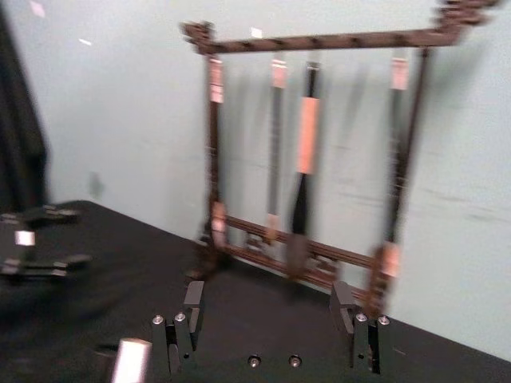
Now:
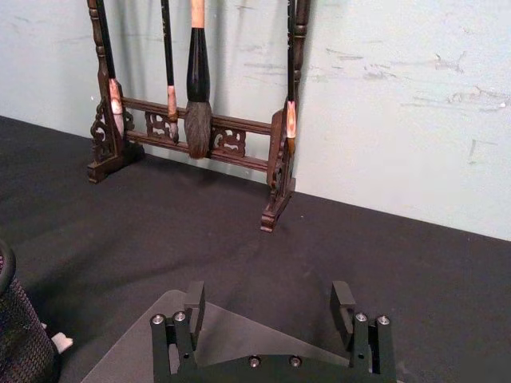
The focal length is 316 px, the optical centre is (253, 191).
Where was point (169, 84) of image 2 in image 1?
[270, 212]
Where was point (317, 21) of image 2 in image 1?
[415, 164]
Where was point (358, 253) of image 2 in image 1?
out of view
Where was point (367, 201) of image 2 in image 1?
[475, 341]
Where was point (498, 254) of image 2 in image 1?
out of view
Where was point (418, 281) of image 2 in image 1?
out of view
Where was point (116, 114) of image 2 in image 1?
[219, 231]
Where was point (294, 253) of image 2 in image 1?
out of view
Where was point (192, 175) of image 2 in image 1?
[280, 289]
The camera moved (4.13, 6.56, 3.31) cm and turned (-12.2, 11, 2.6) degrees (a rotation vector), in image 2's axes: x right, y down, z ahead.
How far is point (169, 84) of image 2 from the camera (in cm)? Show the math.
Same point in image 1: (270, 212)
Lens distortion: small
With the camera's turn undone = (270, 212) rotated by (12.2, -11, -2.6) degrees = (208, 145)
Parallax in y = 145 − 84 = 61 px
Pixels from centre = 145 − 191 = -46 px
Depth = (focal length × move down − pixels from centre × move ahead) ÷ parallax = (316 × 6.56 − (-46) × 3.31) ÷ 61 = (2072.96 − (-152.26)) ÷ 61 = 2225.22 ÷ 61 = 36.5 cm
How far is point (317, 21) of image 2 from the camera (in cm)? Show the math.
Same point in image 1: (415, 164)
Lens distortion: small
With the camera's turn undone = (415, 164) rotated by (12.2, -11, -2.6) degrees = (347, 93)
Parallax in y = 93 − 21 = 72 px
Pixels from centre = 93 − 191 = -98 px
Depth = (focal length × move down − pixels from centre × move ahead) ÷ parallax = (316 × 6.56 − (-98) × 3.31) ÷ 72 = (2072.96 − (-324.38)) ÷ 72 = 2397.34 ÷ 72 = 33.3 cm
